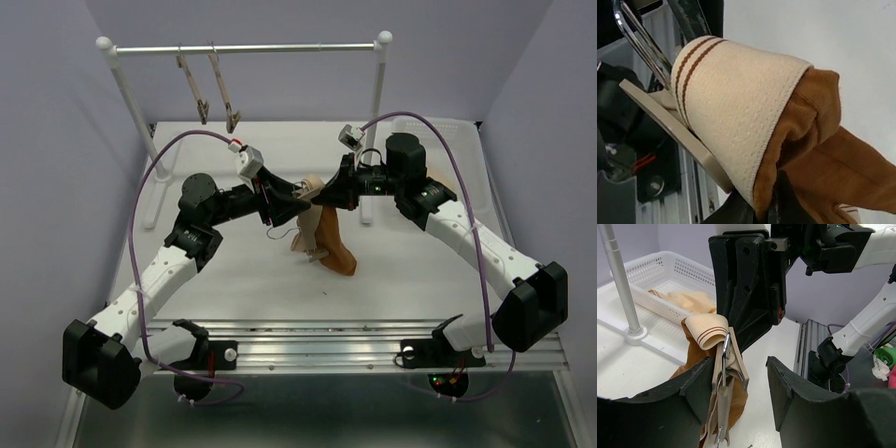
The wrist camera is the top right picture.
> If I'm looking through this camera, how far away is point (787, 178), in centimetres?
13.0 centimetres
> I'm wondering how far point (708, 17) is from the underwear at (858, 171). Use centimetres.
9.5 centimetres
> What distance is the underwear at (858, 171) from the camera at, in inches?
5.8 inches
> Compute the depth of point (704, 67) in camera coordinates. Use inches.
4.3 inches
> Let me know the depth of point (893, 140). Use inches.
16.5 inches
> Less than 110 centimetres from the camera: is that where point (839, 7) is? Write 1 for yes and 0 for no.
1
